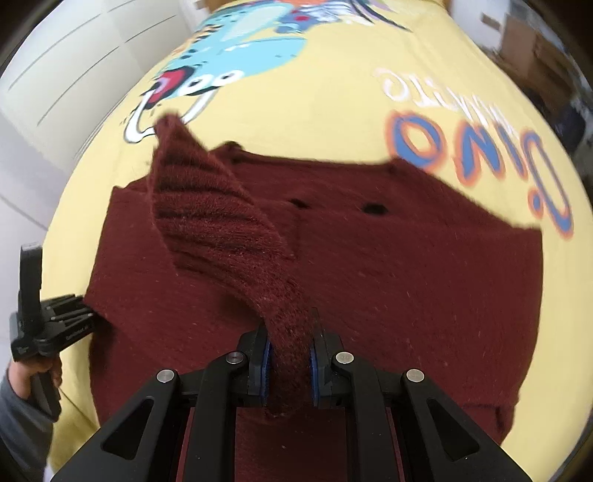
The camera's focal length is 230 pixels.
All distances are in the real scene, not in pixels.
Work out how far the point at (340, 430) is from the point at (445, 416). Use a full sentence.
A straight line from the point at (340, 430) to the point at (445, 416) would be 4.3 inches long.
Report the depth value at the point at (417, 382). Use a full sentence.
Seen from the camera, the point at (417, 382) lies at a depth of 2.4 inches.
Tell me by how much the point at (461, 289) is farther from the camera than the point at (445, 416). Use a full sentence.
Behind the point at (445, 416), at a greater camera distance, sits the point at (461, 289), by 3.7 inches.
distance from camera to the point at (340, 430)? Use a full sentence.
The distance from the camera to the point at (340, 430) is 4.8 inches.
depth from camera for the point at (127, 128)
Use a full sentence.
The camera is separated from the point at (127, 128) by 13.8 inches.
